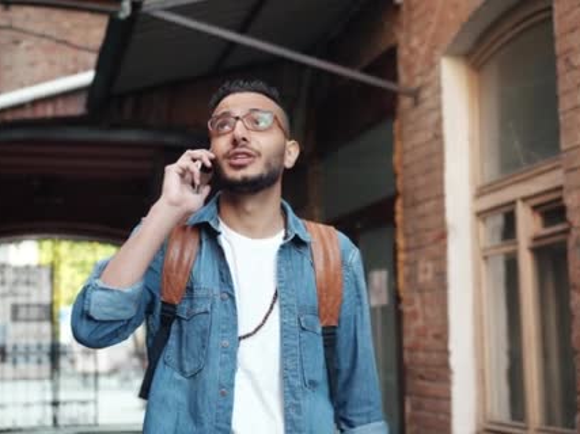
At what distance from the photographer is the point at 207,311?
2509 millimetres

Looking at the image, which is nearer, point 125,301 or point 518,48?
point 125,301

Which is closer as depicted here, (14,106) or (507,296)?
(507,296)

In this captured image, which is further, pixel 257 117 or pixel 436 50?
pixel 436 50

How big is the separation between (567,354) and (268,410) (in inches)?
132

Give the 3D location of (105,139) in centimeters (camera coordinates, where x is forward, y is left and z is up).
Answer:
(942, 167, 71)

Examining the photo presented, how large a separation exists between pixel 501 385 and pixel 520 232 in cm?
96

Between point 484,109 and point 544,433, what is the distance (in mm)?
2016

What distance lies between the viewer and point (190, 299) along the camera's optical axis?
2545 millimetres

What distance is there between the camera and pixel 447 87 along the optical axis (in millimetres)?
6525

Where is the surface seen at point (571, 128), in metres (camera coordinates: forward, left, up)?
(5.03, -1.35, 0.43)

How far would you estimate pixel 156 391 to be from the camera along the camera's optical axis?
248cm

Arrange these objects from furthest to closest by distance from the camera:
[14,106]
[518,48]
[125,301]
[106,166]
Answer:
[106,166], [14,106], [518,48], [125,301]

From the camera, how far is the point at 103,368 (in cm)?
4407

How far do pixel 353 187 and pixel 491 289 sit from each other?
234 centimetres

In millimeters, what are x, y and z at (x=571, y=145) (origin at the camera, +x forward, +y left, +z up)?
(5030, -1347, 342)

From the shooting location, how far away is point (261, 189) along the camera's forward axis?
8.61 feet

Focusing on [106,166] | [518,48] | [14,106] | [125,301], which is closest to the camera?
[125,301]

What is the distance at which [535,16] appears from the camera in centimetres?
580

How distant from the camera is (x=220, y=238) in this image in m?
2.64

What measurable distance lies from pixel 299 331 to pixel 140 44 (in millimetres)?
5214

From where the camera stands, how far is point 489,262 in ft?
20.8

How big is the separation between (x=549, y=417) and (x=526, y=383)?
262mm
